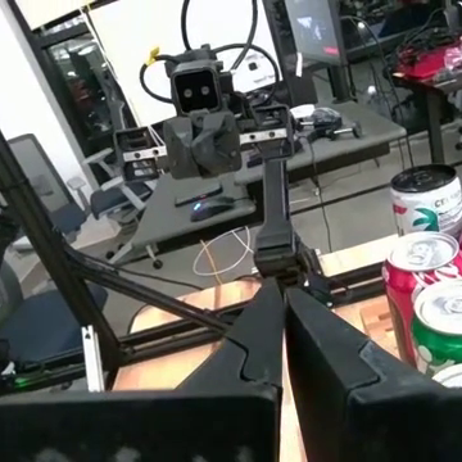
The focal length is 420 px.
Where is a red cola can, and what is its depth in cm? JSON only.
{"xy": [427, 261], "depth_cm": 31.3}
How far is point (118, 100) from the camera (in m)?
3.25
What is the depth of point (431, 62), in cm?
233.7
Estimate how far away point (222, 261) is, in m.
2.79
